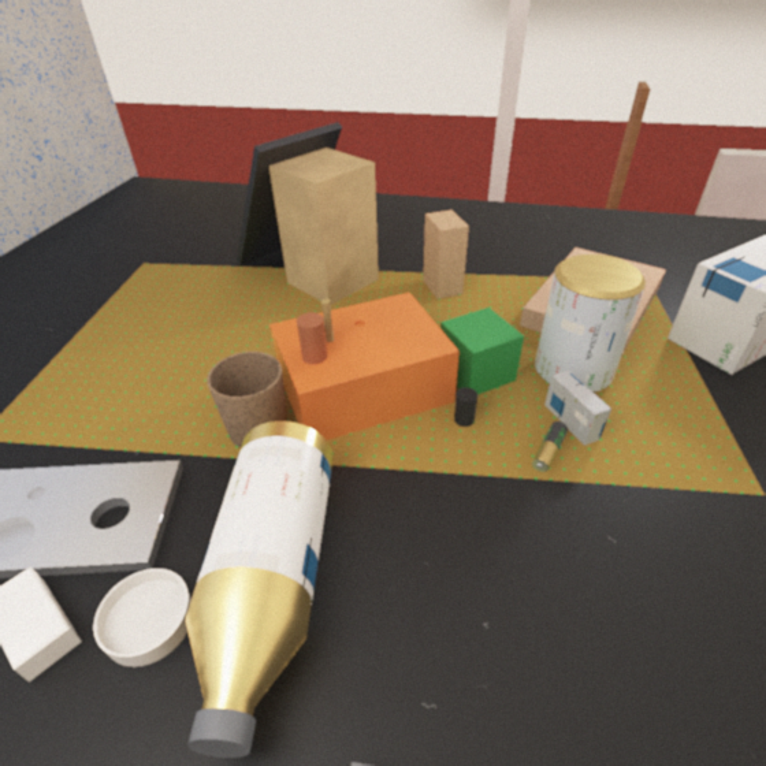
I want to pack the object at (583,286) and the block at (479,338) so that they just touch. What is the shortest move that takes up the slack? roughly 2.4 centimetres
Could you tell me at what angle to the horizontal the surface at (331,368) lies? roughly 0 degrees
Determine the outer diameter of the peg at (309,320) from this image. roughly 2.2 centimetres
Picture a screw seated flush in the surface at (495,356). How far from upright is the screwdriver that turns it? roughly 90 degrees
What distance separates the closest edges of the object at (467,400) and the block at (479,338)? roughly 1.9 centimetres
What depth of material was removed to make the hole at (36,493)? roughly 0.3 centimetres
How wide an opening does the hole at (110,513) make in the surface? roughly 2.8 centimetres
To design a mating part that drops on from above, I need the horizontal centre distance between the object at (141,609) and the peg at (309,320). roughly 21.9 centimetres
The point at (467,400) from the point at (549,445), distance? roughly 7.6 centimetres
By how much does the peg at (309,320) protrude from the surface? roughly 3.7 centimetres
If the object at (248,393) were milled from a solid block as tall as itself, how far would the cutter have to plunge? roughly 5.5 centimetres
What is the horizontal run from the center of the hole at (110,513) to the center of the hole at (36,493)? roughly 6.8 centimetres
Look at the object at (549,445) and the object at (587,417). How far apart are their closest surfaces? roughly 0.7 centimetres
